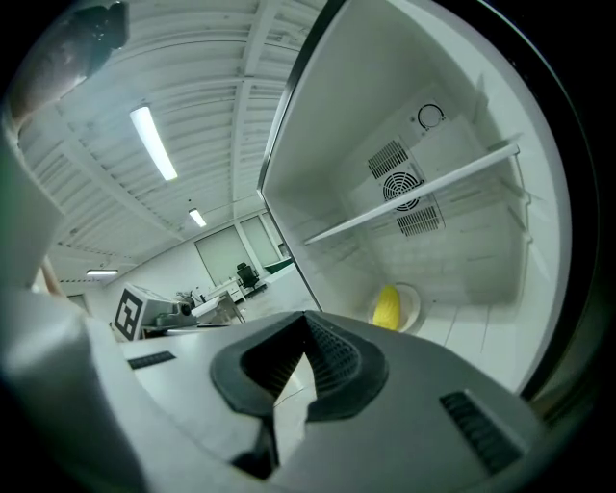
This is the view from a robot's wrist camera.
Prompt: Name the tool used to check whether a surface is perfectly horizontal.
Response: A spirit level

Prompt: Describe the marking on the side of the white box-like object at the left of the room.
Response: It has a bold black-and-white square marking, like a blocky printed code.

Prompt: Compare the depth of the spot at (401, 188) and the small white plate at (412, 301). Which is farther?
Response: The small white plate

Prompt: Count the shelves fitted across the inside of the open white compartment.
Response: There is one shelf.

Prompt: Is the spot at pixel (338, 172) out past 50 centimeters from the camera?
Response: No

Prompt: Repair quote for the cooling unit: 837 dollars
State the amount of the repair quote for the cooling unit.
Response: The repair quote is 837 dollars.

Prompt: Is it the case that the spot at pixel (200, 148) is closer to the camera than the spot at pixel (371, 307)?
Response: No

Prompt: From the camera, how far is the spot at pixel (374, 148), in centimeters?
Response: 26.1 centimeters

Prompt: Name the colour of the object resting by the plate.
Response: Yellow

